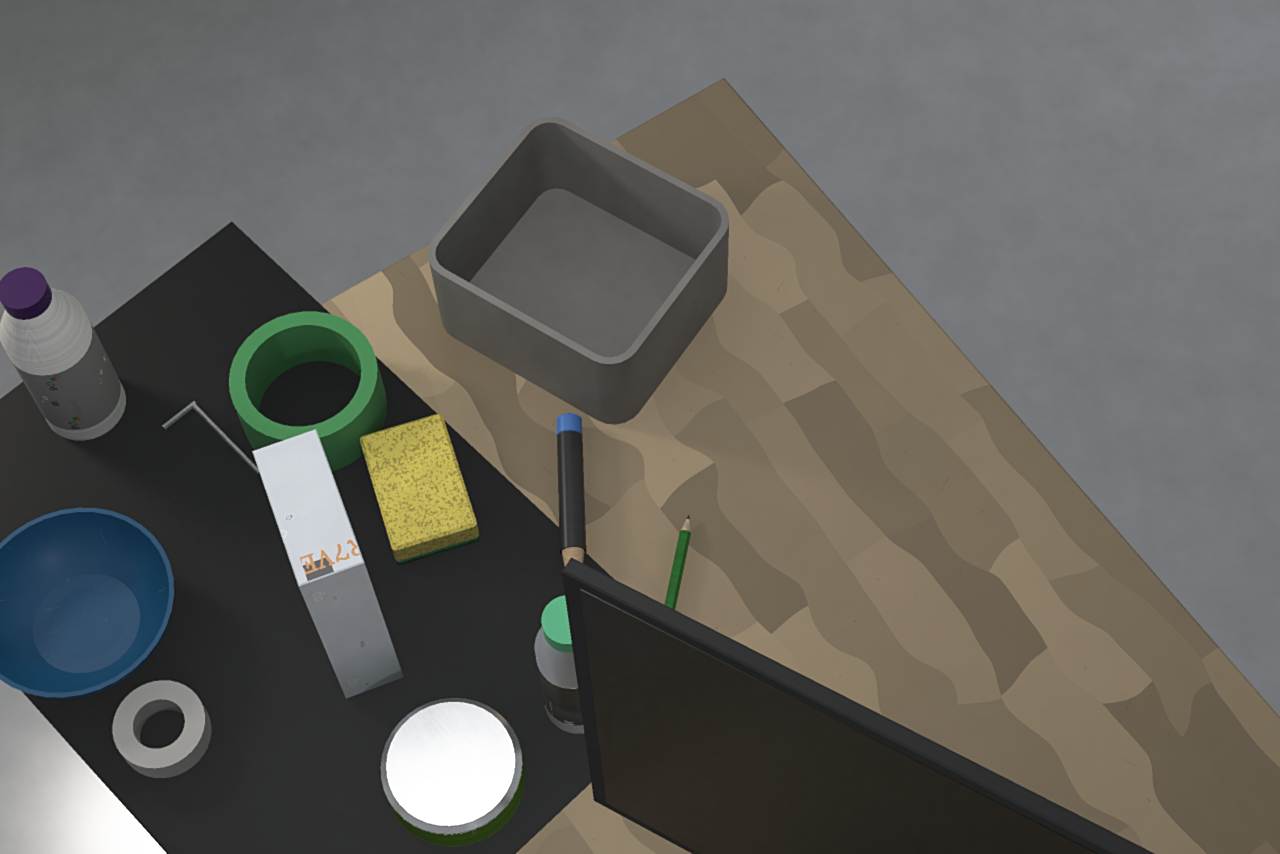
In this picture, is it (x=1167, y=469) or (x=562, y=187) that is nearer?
(x=562, y=187)

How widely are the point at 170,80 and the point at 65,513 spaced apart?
3.617 feet

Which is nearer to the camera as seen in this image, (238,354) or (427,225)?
(238,354)

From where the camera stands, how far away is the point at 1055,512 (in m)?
1.349

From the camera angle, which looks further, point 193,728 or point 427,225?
point 427,225

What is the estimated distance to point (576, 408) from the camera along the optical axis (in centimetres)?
139.3

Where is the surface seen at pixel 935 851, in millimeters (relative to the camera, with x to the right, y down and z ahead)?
(134, 193, 943)

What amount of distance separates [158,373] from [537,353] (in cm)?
26.6

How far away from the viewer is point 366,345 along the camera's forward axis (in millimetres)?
1364

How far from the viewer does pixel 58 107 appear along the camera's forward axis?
2303 millimetres

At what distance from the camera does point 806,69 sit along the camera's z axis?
2303mm

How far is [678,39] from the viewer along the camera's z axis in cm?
232.7

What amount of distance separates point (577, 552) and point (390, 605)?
4.90 inches

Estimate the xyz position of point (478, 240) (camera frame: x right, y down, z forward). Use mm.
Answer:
(-110, -127, 1416)

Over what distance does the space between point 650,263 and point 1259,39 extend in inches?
45.12

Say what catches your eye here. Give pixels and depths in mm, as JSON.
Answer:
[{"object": "box", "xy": [328, 562], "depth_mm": 1150}]

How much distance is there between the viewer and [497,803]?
4.037 ft

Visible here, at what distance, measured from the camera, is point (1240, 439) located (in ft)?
6.812
